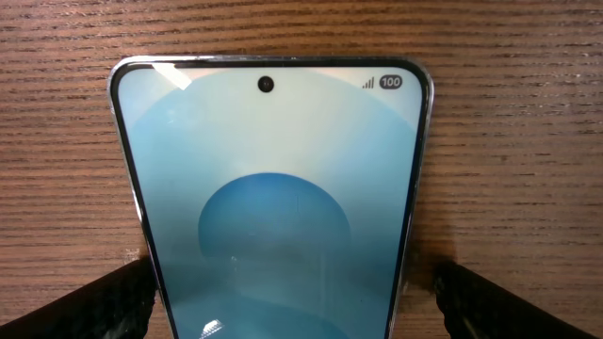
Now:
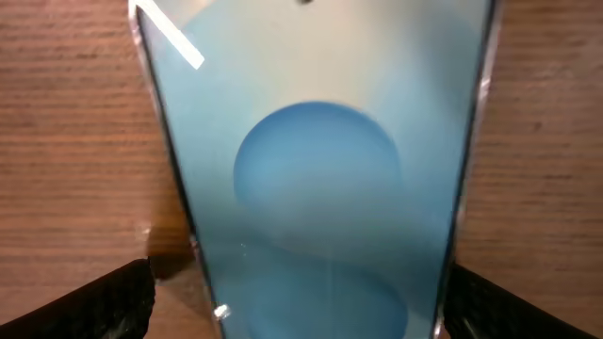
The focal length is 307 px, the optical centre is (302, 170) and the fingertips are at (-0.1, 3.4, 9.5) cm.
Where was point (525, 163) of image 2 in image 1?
[494, 192]
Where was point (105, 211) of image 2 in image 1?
[95, 240]
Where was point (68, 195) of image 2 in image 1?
[58, 226]
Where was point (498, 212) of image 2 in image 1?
[473, 236]
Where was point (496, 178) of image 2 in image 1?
[468, 206]
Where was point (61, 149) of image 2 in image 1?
[52, 183]
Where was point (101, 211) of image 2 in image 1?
[90, 240]
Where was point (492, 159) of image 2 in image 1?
[463, 188]
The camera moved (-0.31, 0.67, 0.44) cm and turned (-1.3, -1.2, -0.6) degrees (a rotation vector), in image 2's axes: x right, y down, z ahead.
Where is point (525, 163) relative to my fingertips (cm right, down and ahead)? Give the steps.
In image 1: (494, 192)
Lens distortion: small
Corrected for the turn = (494, 192) rotated by (1.3, 1.2, 0.6) degrees = (503, 187)
Shift in y = 187 - 163 = 24 px
Pixels from centre = 187 - 170 = 17 px
Depth = (focal length * move down - pixels from centre * move ahead) / shift = (307 * 0.67 - 17 * 0.44) / 24 = (205.69 - 7.48) / 24 = 198.21 / 24 = 8.3 cm
Right of the camera = (x - centre x) * depth / focal length = (525 - 302) * 8.3 / 307 = 6.0 cm
Down from the camera = (y - centre y) * depth / focal length = (163 - 170) * 8.3 / 307 = -0.2 cm
Offset = (right, down, depth) - fingertips = (6.0, -0.2, 8.3) - (-0.1, 3.4, 9.5) = (6.1, -3.6, -1.2) cm
Is that point where the fingertips would close? no
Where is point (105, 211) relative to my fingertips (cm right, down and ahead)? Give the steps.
In image 1: (95, 240)
Lens distortion: small
Corrected for the turn = (95, 240) rotated by (1.3, 1.2, 0.6) degrees = (105, 230)
Shift in y = 230 - 211 = 19 px
Pixels from centre = 230 - 170 = 60 px
Depth = (focal length * move down - pixels from centre * move ahead) / shift = (307 * 0.67 - 60 * 0.44) / 19 = (205.69 - 26.4) / 19 = 179.29 / 19 = 9.4 cm
Right of the camera = (x - centre x) * depth / focal length = (105 - 302) * 9.4 / 307 = -6.0 cm
Down from the camera = (y - centre y) * depth / focal length = (211 - 170) * 9.4 / 307 = 1.3 cm
Offset = (right, down, depth) - fingertips = (-6.0, 1.3, 9.4) - (-0.1, 3.4, 9.5) = (-5.9, -2.1, -0.1) cm
Is that point where the fingertips would close? no
